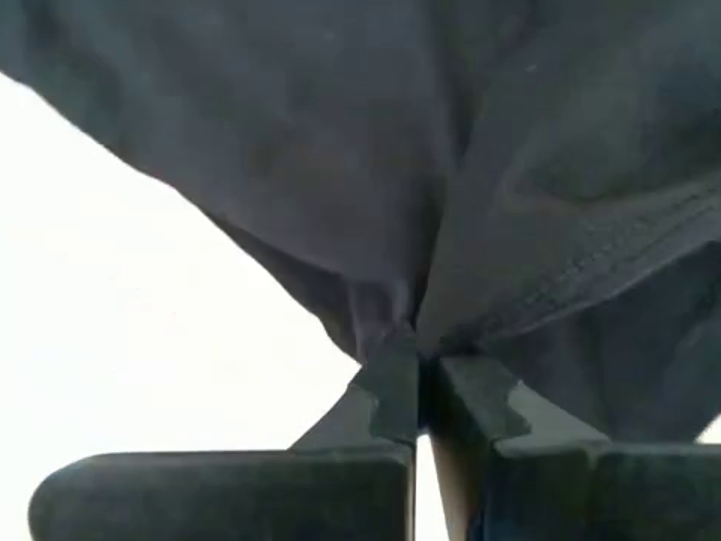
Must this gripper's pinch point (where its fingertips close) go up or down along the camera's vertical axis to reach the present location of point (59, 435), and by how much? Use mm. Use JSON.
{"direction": "down", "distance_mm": 37}

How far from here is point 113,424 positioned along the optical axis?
16.5 cm

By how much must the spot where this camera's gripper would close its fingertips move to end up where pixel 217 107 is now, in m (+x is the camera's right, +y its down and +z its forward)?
(-0.056, -0.068, 0.039)

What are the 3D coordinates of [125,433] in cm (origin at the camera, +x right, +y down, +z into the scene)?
(-7.9, 5.5, 16.4)

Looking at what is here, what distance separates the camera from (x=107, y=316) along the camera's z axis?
16.7cm

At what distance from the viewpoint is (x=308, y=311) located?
0.518ft

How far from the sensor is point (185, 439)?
16.2 centimetres

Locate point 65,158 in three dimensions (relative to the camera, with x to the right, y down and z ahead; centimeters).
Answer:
(-10.3, -3.9, 17.1)

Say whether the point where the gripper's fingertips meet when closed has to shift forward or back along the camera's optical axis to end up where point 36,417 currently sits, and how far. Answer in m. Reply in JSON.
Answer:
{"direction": "forward", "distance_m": 0.059}

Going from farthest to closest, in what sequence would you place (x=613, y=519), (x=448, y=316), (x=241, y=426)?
(x=241, y=426) > (x=448, y=316) > (x=613, y=519)

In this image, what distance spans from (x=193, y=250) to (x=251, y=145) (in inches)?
1.65

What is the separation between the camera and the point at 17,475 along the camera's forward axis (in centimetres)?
16.8

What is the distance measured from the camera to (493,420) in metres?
0.064

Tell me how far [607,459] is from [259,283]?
0.135 meters

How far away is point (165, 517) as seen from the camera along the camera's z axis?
36 mm

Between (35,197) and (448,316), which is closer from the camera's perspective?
(448,316)

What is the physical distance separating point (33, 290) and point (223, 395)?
0.254ft

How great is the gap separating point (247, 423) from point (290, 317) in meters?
0.037

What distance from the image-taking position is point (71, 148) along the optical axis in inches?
6.71

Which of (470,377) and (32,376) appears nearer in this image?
(470,377)

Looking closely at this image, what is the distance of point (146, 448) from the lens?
0.536ft

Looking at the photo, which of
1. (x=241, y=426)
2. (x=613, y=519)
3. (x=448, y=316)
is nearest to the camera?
(x=613, y=519)

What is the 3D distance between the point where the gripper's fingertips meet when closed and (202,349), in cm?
8.4

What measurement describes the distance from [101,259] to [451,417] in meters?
0.141

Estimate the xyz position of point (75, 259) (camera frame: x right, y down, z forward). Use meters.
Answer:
(-0.098, -0.004, 0.169)
